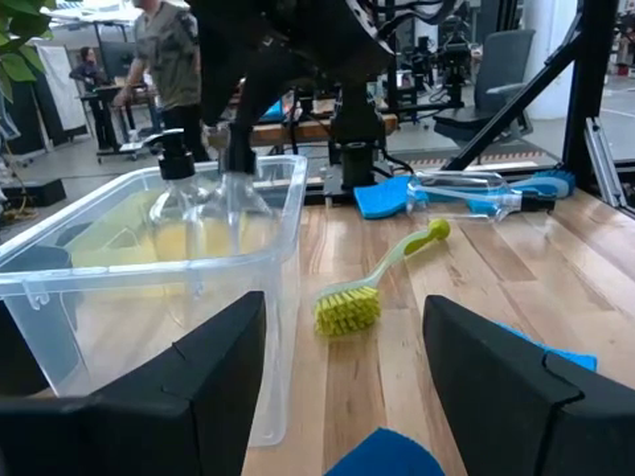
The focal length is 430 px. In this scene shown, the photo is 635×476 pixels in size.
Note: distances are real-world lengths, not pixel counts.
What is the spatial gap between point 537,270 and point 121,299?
0.43m

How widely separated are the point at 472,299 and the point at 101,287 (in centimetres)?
35.3

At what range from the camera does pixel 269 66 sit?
331mm

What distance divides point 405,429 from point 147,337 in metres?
0.18

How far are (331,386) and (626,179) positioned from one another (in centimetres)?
75.4

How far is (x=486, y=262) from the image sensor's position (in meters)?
0.51

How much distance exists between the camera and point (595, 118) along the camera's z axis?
71.0 centimetres

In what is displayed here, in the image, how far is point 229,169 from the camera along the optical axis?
0.36 m

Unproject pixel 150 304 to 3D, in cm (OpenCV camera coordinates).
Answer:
(-8.7, 3.5, 22.1)

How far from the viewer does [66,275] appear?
0.658ft

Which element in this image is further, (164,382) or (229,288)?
(229,288)

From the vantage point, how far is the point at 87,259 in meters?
0.31

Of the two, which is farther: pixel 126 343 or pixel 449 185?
pixel 449 185

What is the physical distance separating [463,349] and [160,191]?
0.36 m

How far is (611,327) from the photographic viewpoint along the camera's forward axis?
37.3 cm

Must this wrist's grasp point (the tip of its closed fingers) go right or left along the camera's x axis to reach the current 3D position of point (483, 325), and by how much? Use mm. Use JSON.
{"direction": "right", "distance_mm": 24}

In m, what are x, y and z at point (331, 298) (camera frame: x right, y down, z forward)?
(0.013, 0.057, 0.406)

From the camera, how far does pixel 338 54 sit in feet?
0.94

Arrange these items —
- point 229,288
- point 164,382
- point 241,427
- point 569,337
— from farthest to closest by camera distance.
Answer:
point 569,337
point 229,288
point 241,427
point 164,382

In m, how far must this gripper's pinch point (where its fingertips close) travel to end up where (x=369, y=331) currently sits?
0.31

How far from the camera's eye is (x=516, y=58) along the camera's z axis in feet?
7.33

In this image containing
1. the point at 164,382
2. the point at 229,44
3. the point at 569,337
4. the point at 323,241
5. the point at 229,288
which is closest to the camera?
the point at 164,382

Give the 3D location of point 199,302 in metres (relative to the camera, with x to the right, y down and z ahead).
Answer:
(-0.061, 0.033, 0.219)

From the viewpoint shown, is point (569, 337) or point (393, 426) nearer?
point (393, 426)

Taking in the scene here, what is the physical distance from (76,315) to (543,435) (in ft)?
0.76

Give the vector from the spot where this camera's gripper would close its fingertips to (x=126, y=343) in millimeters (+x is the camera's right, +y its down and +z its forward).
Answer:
(-117, 39, 130)

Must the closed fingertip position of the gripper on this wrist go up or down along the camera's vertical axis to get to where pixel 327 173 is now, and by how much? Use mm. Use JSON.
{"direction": "up", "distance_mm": 142}
